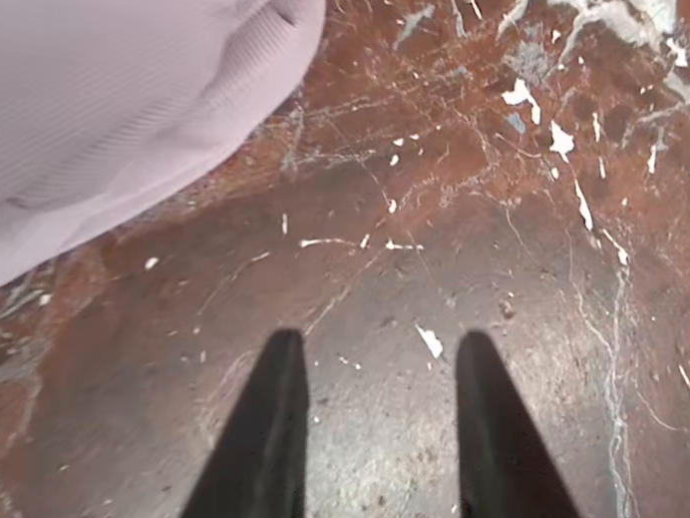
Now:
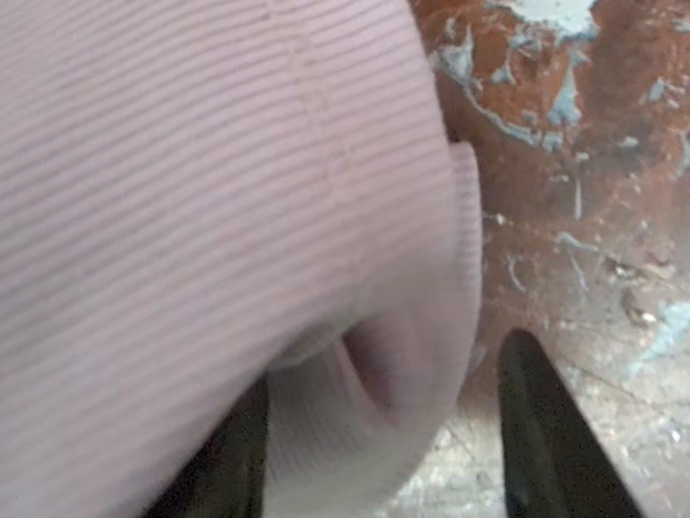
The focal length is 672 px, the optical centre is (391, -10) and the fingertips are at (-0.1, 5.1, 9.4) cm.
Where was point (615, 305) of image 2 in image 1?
[385, 17]
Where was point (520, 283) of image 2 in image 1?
[342, 9]
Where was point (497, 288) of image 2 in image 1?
[331, 12]
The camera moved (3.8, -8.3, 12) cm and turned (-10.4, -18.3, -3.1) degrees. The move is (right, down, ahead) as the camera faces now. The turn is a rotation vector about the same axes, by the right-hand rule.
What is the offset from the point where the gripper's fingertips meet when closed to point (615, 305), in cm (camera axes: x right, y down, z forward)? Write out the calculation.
Match in image 1: (385, 17)
Lens distortion: small
With the camera's turn undone = (385, 17) rotated by (10.4, 18.3, 3.1) degrees = (610, -103)
Parallax in y = -103 - 305 = -408 px
Pixels from centre = -103 - (-10) = -93 px
Depth = (focal length * move down - pixels from centre * move ahead) / parallax = (672 * (-8.3) - (-93) * 12) / (-408) = (-5577.6 - (-1116)) / (-408) = -4461.6 / (-408) = 10.9 cm
Right of the camera ≈ 3.6 cm
Down from the camera ≈ 4.8 cm
Offset = (right, down, depth) - fingertips = (3.6, 4.8, 10.9) - (-0.1, 5.1, 9.4) = (3.7, -0.3, 1.5) cm
Between the fingers? maybe
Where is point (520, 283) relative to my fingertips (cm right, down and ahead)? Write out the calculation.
Match in image 1: (342, 9)
Lens distortion: small
With the camera's turn undone = (342, 9) rotated by (10.4, 18.3, 3.1) degrees = (564, -113)
Parallax in y = -113 - 283 = -396 px
Pixels from centre = -113 - (-10) = -103 px
Depth = (focal length * move down - pixels from centre * move ahead) / parallax = (672 * (-8.3) - (-103) * 12) / (-396) = (-5577.6 - (-1236)) / (-396) = -4341.6 / (-396) = 11.0 cm
Right of the camera ≈ 2.1 cm
Down from the camera ≈ 4.5 cm
Offset = (right, down, depth) - fingertips = (2.1, 4.5, 11.0) - (-0.1, 5.1, 9.4) = (2.2, -0.6, 1.6) cm
Between the fingers? no
